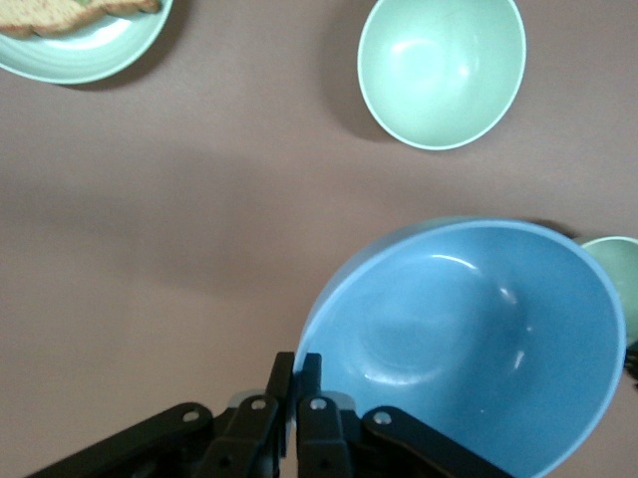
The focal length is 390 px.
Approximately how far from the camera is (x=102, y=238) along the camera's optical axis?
1.232 feet

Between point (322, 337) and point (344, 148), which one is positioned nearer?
point (322, 337)

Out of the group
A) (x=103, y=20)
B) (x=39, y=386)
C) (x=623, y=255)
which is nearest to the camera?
(x=103, y=20)

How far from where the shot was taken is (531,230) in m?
0.14

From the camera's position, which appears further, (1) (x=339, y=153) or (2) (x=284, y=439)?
(1) (x=339, y=153)

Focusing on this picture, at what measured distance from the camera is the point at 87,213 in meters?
0.37

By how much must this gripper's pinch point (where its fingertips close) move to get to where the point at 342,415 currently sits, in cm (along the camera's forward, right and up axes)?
(-4.5, 1.7, 0.9)

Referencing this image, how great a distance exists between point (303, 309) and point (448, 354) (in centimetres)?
22.8

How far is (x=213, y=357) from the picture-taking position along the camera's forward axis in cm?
42.1

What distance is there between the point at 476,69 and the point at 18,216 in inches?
17.49

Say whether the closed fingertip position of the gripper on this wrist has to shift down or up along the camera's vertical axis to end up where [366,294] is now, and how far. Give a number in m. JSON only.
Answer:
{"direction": "up", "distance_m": 0.038}

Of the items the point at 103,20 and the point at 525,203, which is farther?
the point at 525,203

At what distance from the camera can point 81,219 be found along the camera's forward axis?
37.0cm

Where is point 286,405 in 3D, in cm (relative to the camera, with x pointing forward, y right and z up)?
(13.2, -1.2, -5.6)

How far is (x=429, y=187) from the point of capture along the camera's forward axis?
0.39 meters

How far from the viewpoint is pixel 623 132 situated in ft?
1.25

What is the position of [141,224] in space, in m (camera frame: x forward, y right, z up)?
(0.375, -0.176, 0.018)

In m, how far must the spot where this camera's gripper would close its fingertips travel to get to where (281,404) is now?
0.04

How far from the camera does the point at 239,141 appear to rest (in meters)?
0.36

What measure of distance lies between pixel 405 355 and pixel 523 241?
0.08 m

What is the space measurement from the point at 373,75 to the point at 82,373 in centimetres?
42.6

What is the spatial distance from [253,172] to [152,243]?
12.4cm

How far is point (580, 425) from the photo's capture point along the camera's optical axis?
16.4cm

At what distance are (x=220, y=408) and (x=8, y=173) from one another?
320 mm

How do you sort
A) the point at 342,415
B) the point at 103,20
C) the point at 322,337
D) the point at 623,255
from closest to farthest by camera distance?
the point at 342,415 → the point at 322,337 → the point at 103,20 → the point at 623,255

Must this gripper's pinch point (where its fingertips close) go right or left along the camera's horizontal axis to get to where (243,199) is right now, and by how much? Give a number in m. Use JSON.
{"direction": "left", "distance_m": 0.066}

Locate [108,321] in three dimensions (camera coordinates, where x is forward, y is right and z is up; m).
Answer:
(0.401, -0.223, -0.081)
